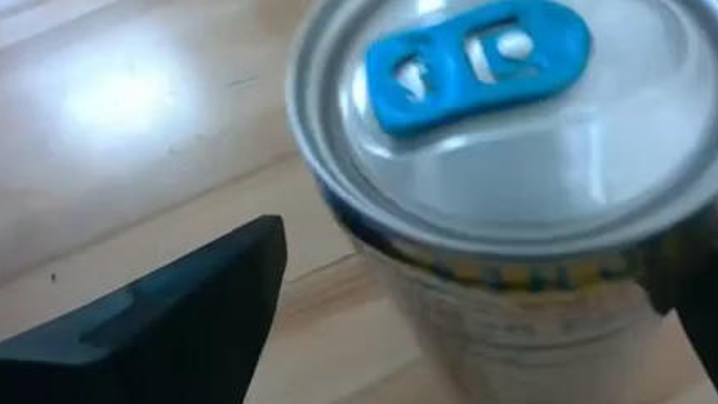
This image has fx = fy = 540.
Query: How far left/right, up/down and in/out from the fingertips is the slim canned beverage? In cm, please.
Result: I'd say 0.3 centimetres to the right, 3.9 centimetres up and 3.1 centimetres back.
